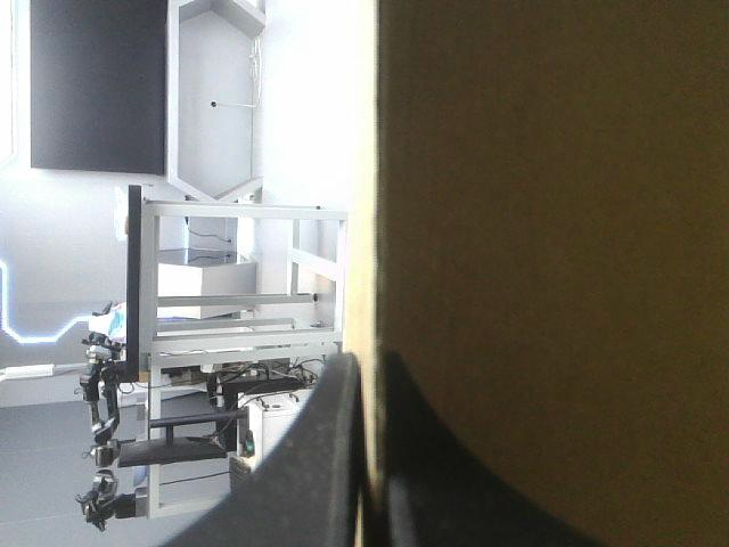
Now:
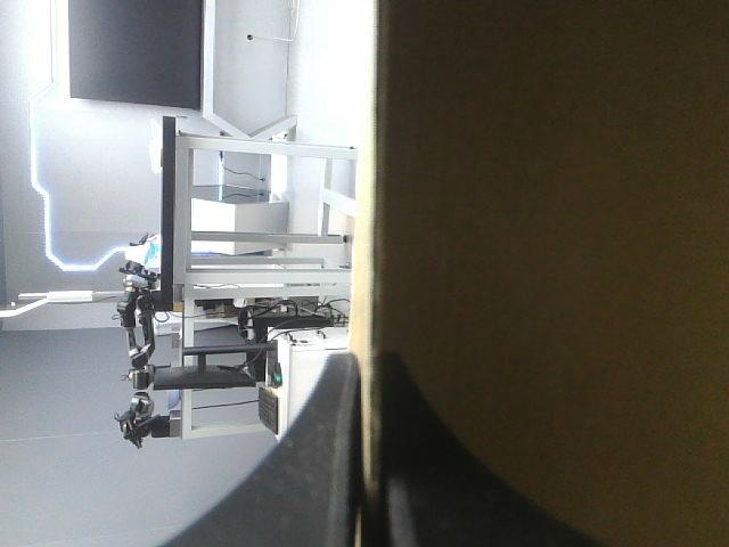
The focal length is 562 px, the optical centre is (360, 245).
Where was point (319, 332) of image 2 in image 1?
[292, 395]
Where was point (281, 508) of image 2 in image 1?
on the gripper
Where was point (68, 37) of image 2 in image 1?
[30, 108]
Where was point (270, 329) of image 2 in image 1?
[241, 395]
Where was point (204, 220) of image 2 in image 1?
[170, 285]
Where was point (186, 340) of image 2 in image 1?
[152, 411]
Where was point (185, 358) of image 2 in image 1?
[151, 431]
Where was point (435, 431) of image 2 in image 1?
on the gripper
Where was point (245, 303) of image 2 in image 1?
[214, 369]
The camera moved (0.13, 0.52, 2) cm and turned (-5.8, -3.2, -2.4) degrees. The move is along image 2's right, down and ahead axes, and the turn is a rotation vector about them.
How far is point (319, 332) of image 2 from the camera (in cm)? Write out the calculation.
In image 1: (292, 395)
Lens distortion: small
Corrected for the turn = (292, 395) rotated by (5.8, 3.2, 2.4) degrees = (320, 333)
Disparity in x = 320 - 319 = 1 px, too small to triangulate
Depth ~ 259.1 cm
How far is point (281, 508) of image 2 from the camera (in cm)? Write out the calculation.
In image 1: it moves with the camera, so can't triangulate
Depth ~ 6.6 cm
